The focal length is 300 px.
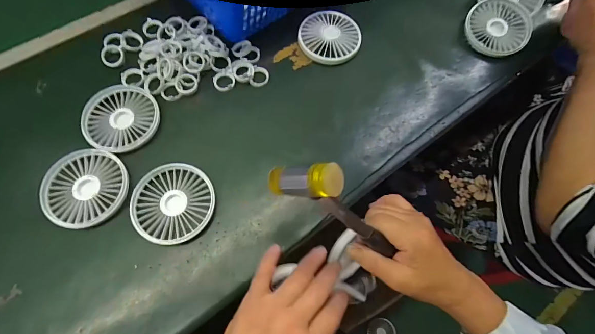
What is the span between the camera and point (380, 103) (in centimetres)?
40.3

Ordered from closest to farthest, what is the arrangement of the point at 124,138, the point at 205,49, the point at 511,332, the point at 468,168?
the point at 511,332 < the point at 124,138 < the point at 205,49 < the point at 468,168

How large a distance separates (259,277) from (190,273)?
7.8cm

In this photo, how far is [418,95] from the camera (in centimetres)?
40.3

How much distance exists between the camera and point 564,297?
3.162ft

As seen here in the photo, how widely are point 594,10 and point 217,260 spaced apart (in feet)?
1.607

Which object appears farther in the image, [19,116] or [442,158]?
[442,158]

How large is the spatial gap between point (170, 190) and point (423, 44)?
38.7 centimetres

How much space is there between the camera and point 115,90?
0.367 meters

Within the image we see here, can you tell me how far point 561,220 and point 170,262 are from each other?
1.449ft

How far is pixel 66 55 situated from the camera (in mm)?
379

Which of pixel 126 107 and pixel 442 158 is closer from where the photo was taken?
pixel 126 107

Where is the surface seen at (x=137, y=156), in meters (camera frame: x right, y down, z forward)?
(-0.186, -0.012, 0.345)

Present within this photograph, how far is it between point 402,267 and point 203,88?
0.309 m

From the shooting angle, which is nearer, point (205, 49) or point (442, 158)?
point (205, 49)

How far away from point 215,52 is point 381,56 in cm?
22.5

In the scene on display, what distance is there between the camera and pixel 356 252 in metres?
0.294

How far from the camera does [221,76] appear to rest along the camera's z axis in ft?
1.266

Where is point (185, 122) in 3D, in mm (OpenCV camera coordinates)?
(-142, -56, 376)

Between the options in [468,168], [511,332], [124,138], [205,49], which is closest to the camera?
[511,332]

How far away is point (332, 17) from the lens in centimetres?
41.8

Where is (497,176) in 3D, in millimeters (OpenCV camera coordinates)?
(332, 16, 515)

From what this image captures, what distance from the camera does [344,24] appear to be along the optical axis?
416 millimetres
